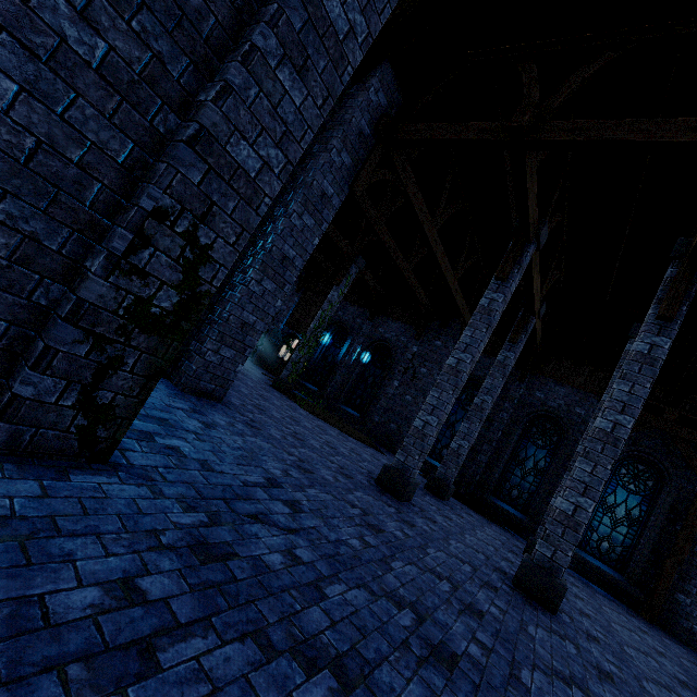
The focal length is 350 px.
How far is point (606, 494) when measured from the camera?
12188mm

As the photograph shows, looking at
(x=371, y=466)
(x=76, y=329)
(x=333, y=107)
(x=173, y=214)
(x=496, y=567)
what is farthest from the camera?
(x=371, y=466)

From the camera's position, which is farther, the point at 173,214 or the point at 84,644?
the point at 173,214

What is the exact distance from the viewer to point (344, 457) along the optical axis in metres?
8.73

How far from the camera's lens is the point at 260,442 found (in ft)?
19.5

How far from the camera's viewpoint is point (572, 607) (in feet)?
22.6

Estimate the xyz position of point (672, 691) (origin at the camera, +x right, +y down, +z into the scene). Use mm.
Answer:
(4928, 5210, 5301)

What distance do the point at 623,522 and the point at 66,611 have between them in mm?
15337

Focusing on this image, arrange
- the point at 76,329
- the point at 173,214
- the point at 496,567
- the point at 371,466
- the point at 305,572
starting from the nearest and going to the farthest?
1. the point at 76,329
2. the point at 173,214
3. the point at 305,572
4. the point at 496,567
5. the point at 371,466

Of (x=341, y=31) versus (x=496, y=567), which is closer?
(x=341, y=31)

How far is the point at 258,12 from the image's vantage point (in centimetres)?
272

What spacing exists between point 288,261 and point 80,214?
475 centimetres

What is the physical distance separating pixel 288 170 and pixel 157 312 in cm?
168

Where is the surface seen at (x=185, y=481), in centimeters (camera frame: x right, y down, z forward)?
(-158, 129, 338)

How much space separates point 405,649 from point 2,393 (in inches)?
136

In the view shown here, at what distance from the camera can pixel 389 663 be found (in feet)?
8.04

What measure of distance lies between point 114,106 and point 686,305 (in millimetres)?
8838

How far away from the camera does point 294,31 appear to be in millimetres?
2754

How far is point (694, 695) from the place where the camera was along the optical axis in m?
5.70

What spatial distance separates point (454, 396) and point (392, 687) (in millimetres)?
6205

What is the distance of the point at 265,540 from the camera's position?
3.09m

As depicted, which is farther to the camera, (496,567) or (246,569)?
(496,567)

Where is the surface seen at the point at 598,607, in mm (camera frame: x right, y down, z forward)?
(5922, 6129, 8258)
